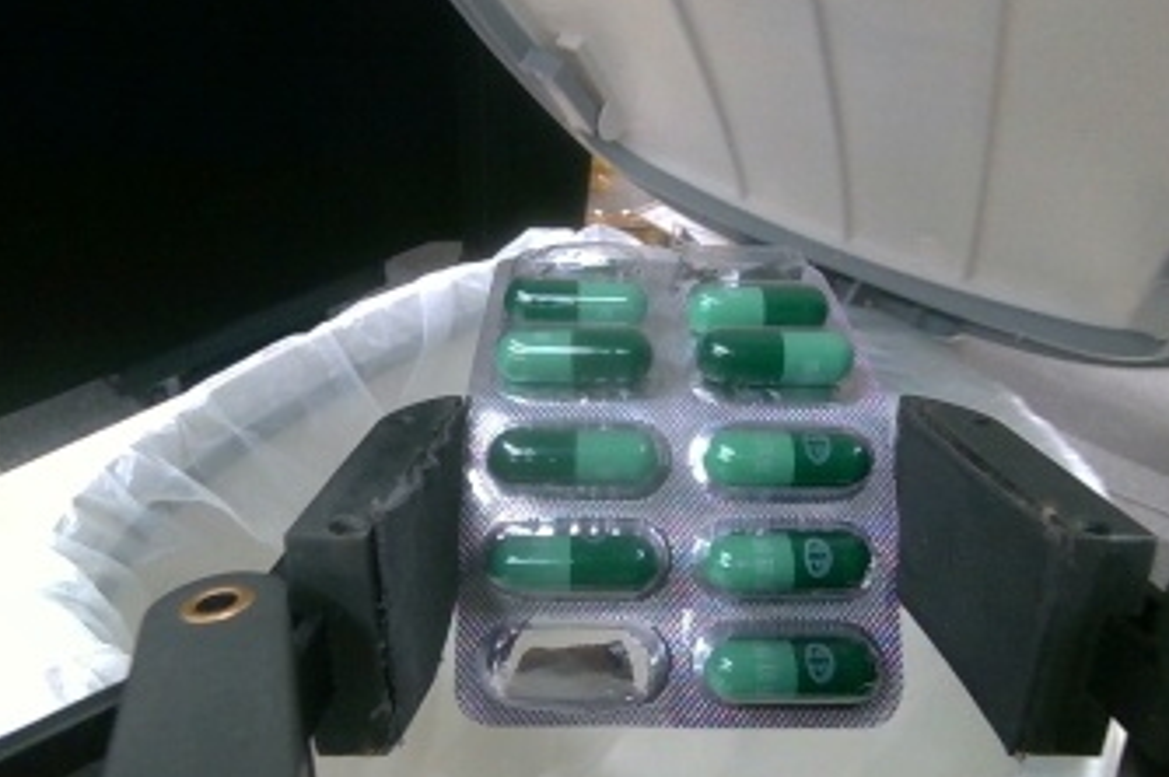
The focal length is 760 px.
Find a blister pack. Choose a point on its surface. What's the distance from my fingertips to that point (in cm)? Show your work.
Where the fingertips would meet: at (667, 439), depth ≈ 11.2 cm
Blister pack: at (677, 540), depth ≈ 9.0 cm
Forward = object depth - fingertip depth = 9.0 - 11.2 = -2.2 cm
Right of the fingertips ≈ -0.1 cm
Down from the fingertips ≈ 1.1 cm
Total distance = √(forward² + right² + down²) = √((-2.2)² + (-0.1)² + 1.1²) = 2.5 cm
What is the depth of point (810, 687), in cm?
8.2
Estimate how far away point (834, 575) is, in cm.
8.7
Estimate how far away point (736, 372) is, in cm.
9.9
